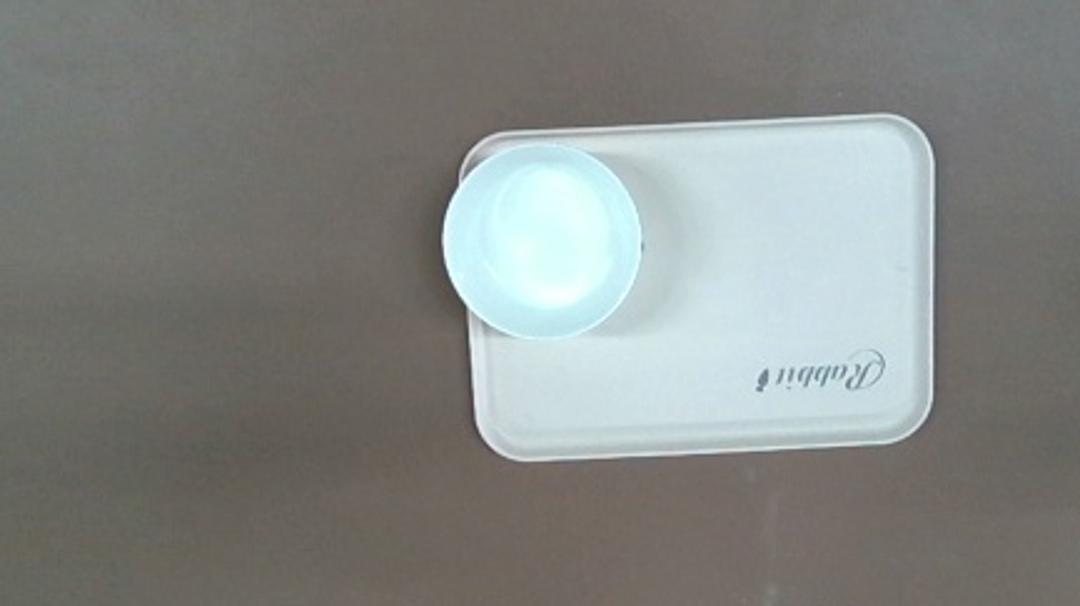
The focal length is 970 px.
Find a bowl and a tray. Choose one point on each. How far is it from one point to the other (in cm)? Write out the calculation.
Bowl: at (544, 235), depth: about 61.5 cm
Tray: at (779, 283), depth: about 63.9 cm
Gap across the image: about 15.7 cm
Depth gap = 63.9 - 61.5 = 2.4 cm
Distance = sqrt(gap across the image^2 + depth gap^2) = sqrt(15.7^2 + 2.4^2) = 15.9 cm
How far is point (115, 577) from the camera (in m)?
0.670
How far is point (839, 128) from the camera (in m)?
0.623
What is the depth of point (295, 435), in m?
0.655
